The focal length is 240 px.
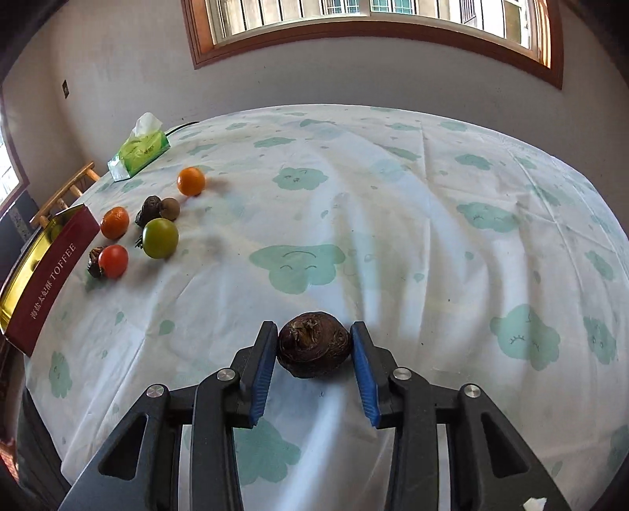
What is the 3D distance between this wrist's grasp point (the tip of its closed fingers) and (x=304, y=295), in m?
0.029

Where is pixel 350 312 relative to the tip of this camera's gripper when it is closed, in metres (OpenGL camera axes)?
(0.020, 0.010, -0.009)

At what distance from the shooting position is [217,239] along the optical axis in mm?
195

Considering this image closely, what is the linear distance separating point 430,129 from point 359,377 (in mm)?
435

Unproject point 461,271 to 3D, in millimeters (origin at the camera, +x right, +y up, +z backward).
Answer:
(103, -3, -147)

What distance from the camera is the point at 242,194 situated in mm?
240

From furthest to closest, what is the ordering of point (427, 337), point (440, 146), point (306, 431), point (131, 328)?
point (440, 146) > point (131, 328) > point (427, 337) > point (306, 431)

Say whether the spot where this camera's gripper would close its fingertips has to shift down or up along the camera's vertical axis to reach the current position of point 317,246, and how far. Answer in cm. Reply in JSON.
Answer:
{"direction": "up", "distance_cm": 5.2}

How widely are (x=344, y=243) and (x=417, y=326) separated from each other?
0.260 ft

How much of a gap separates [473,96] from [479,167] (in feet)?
2.068

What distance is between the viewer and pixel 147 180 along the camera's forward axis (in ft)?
1.097

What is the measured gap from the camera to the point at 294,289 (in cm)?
15.4

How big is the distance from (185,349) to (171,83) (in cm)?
137.2

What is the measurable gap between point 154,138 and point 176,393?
0.558 m

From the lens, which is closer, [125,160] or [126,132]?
[125,160]

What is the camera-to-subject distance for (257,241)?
0.614 ft

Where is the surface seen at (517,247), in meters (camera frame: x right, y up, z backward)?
(0.174, 0.017, -0.151)

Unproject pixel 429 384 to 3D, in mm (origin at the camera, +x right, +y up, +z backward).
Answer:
(40, -41, -70)

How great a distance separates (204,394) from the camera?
65 millimetres

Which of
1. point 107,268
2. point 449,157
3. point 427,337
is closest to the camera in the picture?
point 427,337

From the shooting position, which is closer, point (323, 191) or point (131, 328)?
point (131, 328)

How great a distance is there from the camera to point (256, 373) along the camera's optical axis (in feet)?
0.262

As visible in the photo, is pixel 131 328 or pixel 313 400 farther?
pixel 131 328

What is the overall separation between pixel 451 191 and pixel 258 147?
0.907 feet

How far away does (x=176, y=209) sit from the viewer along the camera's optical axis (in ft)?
0.731

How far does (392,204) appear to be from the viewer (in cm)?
20.0

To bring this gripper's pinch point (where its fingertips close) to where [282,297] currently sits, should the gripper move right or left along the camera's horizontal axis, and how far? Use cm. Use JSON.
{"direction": "left", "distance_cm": 2.1}
